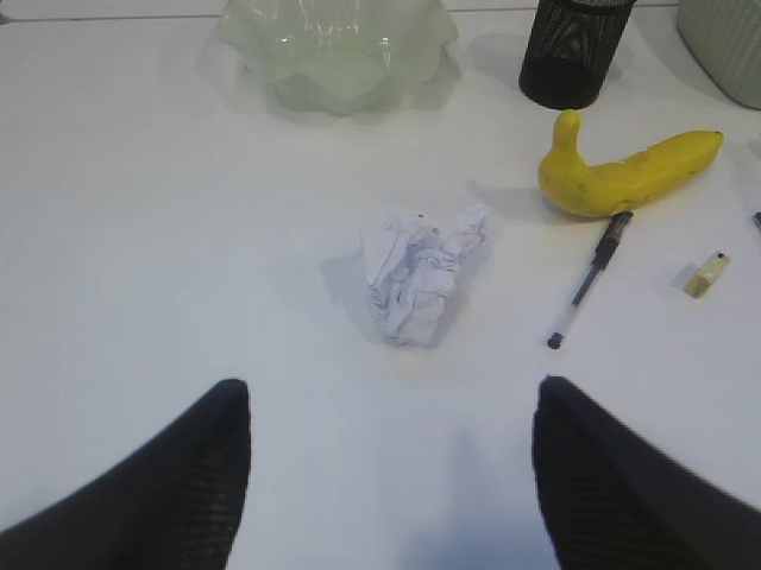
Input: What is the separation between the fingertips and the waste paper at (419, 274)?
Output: 10.2 inches
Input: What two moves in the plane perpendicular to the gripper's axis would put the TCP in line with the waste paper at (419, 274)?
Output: 0.8 inches right, then 2.7 inches down
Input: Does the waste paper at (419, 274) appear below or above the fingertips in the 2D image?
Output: above
